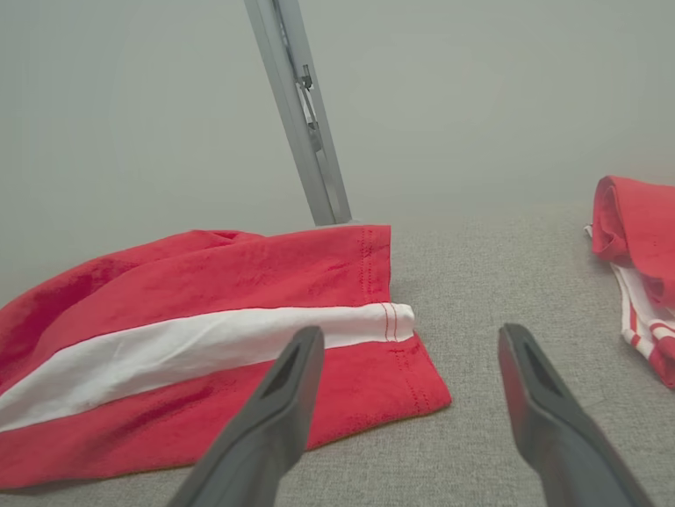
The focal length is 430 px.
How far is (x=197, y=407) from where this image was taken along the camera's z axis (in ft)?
0.82

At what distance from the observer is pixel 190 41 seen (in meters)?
0.75

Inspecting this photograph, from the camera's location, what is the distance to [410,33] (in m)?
0.65

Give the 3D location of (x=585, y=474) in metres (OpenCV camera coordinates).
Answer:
(0.039, 0.035, 0.061)

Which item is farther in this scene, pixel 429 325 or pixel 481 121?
pixel 481 121

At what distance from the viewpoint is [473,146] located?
0.69m

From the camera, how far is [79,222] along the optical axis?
93.9cm

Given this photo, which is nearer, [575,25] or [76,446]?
[76,446]

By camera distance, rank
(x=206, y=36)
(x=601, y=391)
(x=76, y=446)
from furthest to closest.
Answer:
1. (x=206, y=36)
2. (x=76, y=446)
3. (x=601, y=391)

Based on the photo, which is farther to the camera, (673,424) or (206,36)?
(206,36)

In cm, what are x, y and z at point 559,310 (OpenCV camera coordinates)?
(13.9, 3.5, 25.4)

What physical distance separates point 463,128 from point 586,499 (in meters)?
0.68

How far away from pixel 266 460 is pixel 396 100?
2.251 feet

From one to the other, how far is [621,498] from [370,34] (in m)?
0.71

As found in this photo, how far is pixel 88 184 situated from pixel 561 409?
976 millimetres

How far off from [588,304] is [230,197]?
70.6cm

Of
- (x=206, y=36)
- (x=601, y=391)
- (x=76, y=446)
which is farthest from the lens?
(x=206, y=36)

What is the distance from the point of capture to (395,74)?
682mm

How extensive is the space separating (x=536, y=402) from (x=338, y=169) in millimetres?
720

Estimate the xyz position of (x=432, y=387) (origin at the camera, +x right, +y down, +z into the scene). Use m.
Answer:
(0.050, 0.071, 0.221)

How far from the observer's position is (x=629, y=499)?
0.05 metres

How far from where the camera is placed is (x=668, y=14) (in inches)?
20.93

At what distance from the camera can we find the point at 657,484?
0.473 ft
